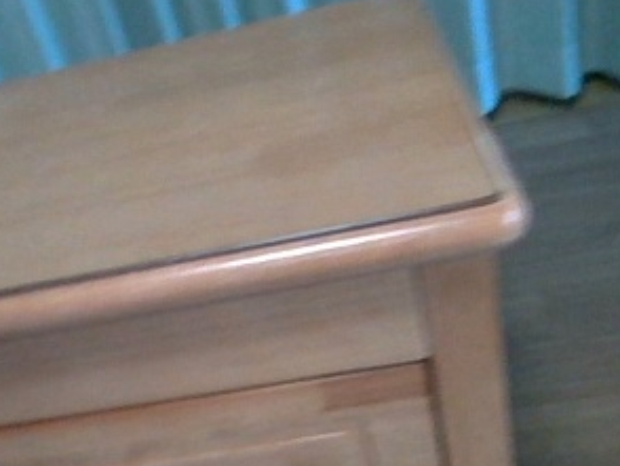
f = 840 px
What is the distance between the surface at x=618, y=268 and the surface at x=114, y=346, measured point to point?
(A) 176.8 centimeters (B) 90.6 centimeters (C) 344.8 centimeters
B

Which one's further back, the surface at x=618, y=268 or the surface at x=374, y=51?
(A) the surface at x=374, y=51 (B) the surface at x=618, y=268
B

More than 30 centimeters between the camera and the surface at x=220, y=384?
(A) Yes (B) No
A

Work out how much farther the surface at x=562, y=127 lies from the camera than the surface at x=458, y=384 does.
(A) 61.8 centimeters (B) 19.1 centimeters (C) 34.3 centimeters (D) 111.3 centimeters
D

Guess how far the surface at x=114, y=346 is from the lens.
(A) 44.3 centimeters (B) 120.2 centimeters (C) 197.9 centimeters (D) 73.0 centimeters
A

